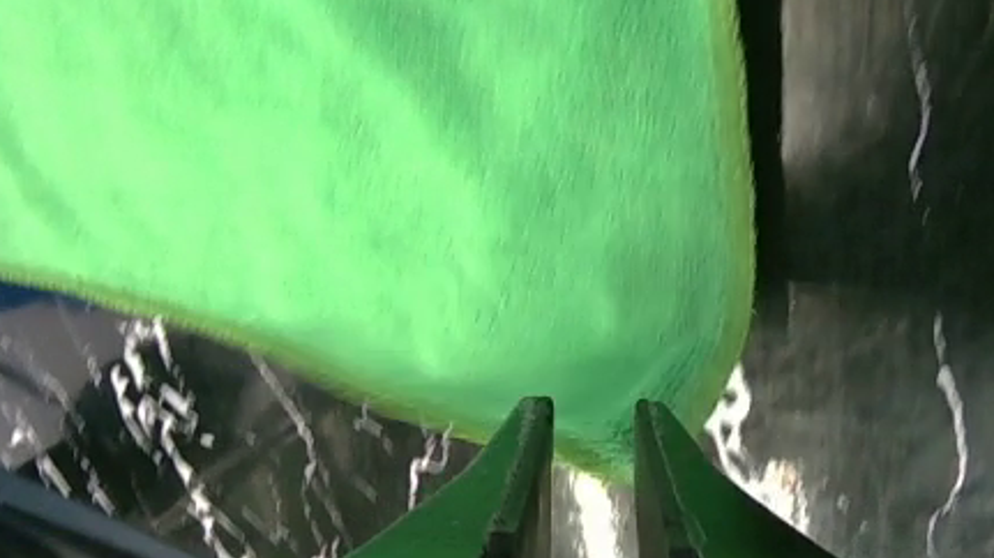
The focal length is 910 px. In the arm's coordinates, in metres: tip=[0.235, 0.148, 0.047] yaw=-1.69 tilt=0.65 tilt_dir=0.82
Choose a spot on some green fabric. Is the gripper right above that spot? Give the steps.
Green fabric: pixel (319, 49)
Spot straight below the gripper: (678, 335)
Gap right in the picture ≈ -0.082 m
Gap up in the picture ≈ 0.046 m
Picture right, in the arm's axes = (cos(yaw), sin(yaw)) = (cos(-1.69), sin(-1.69)) = (-0.119, -0.993)
Picture up, in the arm's axes = (-sin(yaw), cos(yaw)) = (0.993, -0.119)
Move = gap right · picture right + gap up · picture up = -0.082 · (-0.119, -0.993) + 0.046 · (0.993, -0.119) = (0.055, 0.076) m
Goal = tip + move = (0.235, 0.148) + (0.055, 0.076) = (0.290, 0.224) m
Distance to move = √(0.055² + 0.076²) = 0.094 m
Lined up (within 0.02 m)? 0.094 ≥ 0.02, so no
